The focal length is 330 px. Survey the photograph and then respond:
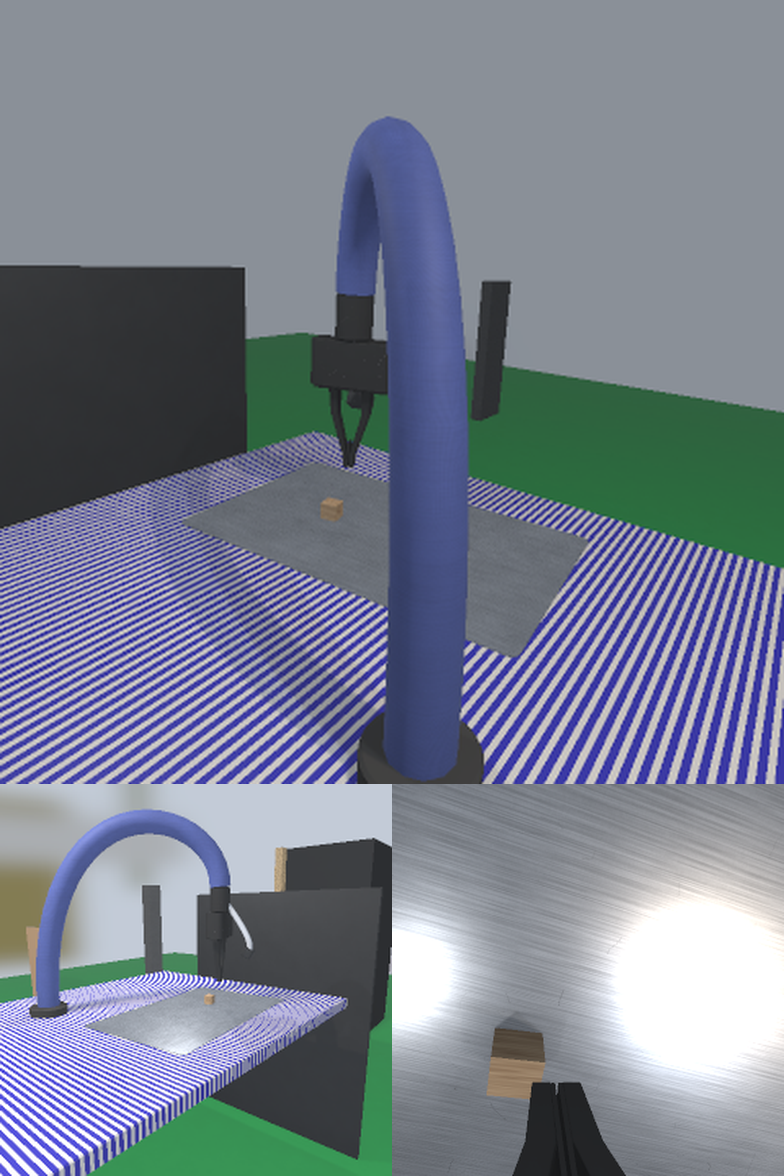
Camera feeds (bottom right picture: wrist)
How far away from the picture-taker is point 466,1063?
154 mm

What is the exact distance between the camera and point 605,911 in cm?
13.6

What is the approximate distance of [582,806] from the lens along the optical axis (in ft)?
0.392

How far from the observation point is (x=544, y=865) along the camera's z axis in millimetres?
125

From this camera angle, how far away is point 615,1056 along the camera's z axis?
0.168m

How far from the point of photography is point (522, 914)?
130 mm

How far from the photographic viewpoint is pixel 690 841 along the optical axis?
132 millimetres

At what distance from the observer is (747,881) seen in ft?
0.467

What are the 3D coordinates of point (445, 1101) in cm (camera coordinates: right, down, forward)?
(-7.8, 6.6, 16.1)

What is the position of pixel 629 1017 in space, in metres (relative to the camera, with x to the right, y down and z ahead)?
(0.018, 0.018, 0.159)

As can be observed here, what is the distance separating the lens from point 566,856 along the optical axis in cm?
12.5
